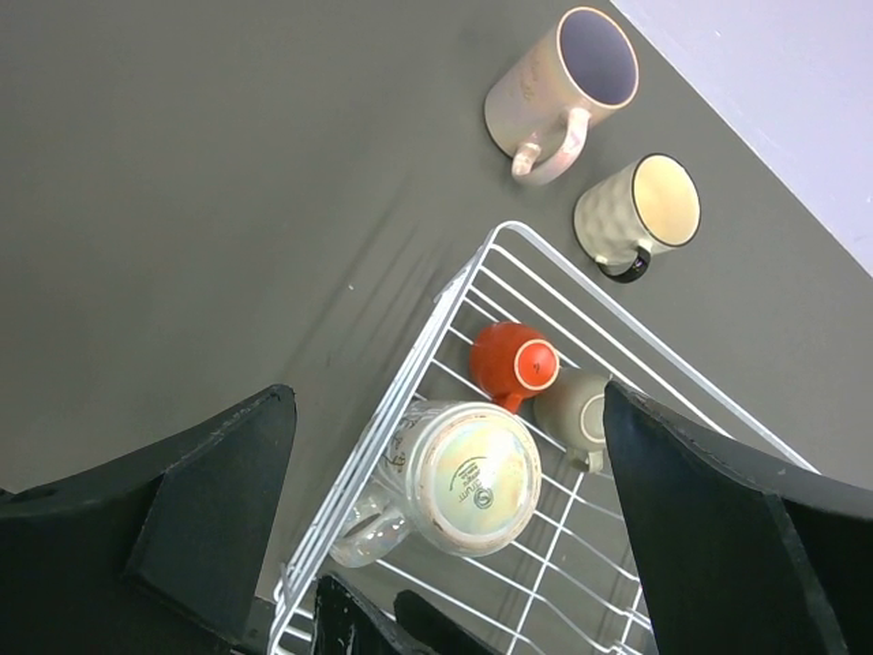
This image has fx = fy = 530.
In a horizontally flipped copy of this photo, which side would the handle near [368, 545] be on compared with the red-orange cup, left or right? right
Would someone be mistaken to describe the handle as bigger than the cream mug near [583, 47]? yes
Taking image rows numbered from the top, is the row of the cream mug minus the row of the handle positive or negative? negative
If the length of the cream mug is found by multiplying the length of the handle by some factor, would a factor bigger than 1 be wrong? no
Which direction, left or right, is a sideways-moving arm going if it passes over the cream mug before the handle? left
If you crop this photo from the top edge downward, is the cream mug the last of the two to be cut away, compared with the red-orange cup? no
